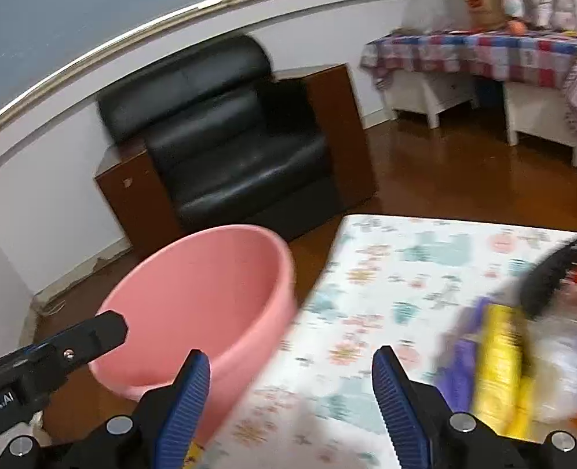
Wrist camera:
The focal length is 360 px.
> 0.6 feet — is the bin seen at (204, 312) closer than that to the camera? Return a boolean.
false
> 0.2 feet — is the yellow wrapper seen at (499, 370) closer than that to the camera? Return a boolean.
false
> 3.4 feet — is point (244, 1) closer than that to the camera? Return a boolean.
false
